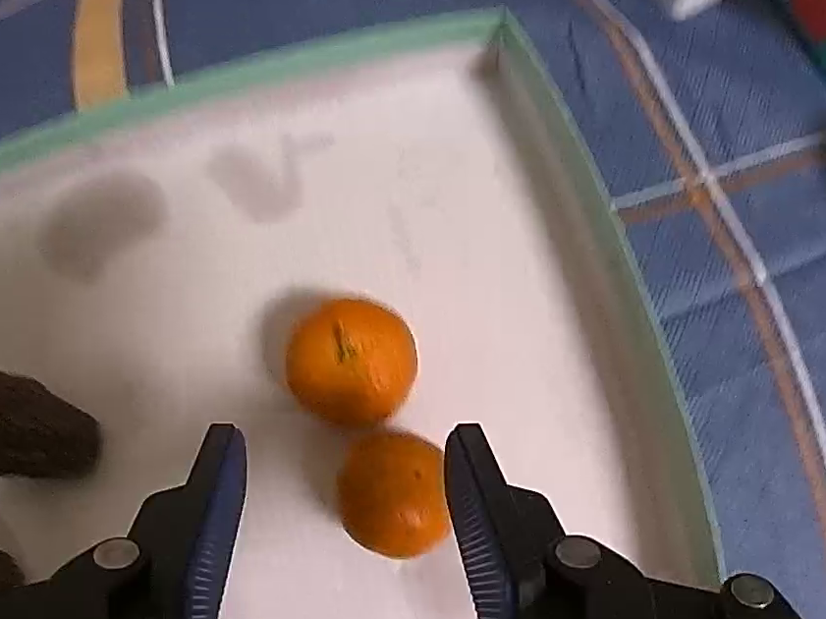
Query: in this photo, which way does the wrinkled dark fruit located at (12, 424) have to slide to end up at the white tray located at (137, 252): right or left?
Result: right
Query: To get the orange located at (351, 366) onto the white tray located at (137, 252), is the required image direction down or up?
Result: up
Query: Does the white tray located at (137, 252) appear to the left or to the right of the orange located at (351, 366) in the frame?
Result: left
